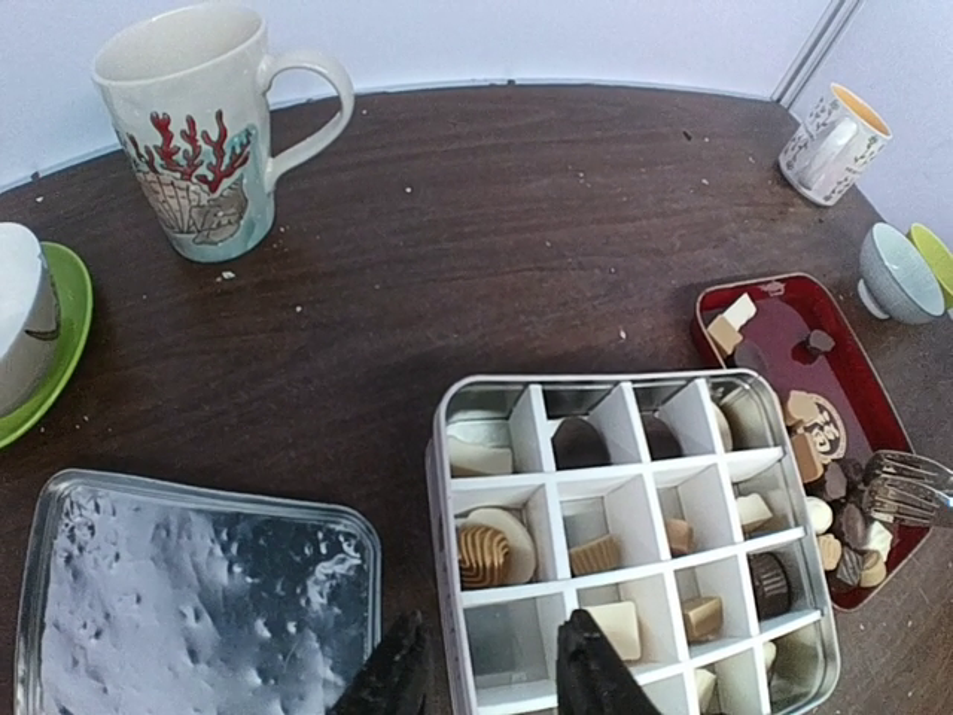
If a curtain were drawn across the photo starting from the left edge, would the coral-patterned mug be hidden before the centre is? Format: JSON
Answer: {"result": "yes"}
From the wrist camera's view, which side of the coral-patterned mug faces toward the gripper: left or right? Format: JSON
Answer: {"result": "right"}
